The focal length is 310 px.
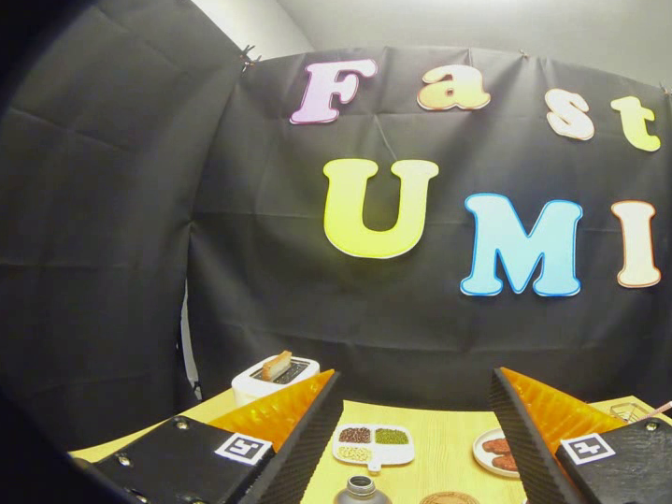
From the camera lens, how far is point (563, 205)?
2.111ft

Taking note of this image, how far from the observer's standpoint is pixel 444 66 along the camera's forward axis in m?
0.798

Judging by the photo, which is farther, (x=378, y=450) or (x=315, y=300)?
(x=315, y=300)

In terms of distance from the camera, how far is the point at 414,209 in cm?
75.9

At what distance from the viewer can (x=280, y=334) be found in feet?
2.724

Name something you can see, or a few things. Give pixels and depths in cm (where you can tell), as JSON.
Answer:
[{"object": "white toaster", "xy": [271, 376], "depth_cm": 53.3}, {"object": "wire rack", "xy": [637, 412]}, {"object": "wooden table", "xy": [440, 457], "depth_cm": 42.9}, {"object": "plate", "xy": [494, 453], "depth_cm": 39.8}, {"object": "white divided dish", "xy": [373, 445], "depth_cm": 48.8}]

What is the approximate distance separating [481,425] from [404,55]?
1294mm

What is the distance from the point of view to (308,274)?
0.823 metres

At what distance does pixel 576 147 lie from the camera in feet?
2.121

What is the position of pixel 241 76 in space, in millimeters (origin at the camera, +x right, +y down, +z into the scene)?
(-453, -804, 1030)

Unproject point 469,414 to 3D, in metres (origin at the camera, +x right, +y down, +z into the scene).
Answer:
(0.293, 0.460, 0.594)

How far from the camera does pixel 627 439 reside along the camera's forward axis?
0.133 ft

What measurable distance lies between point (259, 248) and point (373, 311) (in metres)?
0.384

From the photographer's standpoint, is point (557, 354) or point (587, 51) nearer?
point (557, 354)

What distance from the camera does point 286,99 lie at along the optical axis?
3.066ft

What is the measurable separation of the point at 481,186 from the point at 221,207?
2.551 ft

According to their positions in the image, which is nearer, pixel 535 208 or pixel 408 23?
pixel 535 208

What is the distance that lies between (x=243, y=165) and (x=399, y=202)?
0.528 metres
